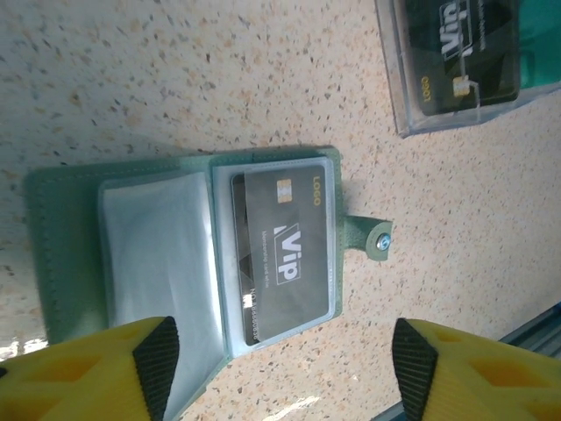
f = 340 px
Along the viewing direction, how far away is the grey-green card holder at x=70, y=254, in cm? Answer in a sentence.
It's about 12.8 cm away.
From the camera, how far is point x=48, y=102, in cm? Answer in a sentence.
The depth is 11.9 cm.
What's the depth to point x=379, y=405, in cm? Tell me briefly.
26.1 cm.
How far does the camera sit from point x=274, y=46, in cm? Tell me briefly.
Looks like 16.8 cm.
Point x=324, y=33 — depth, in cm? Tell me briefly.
Looks like 18.5 cm.
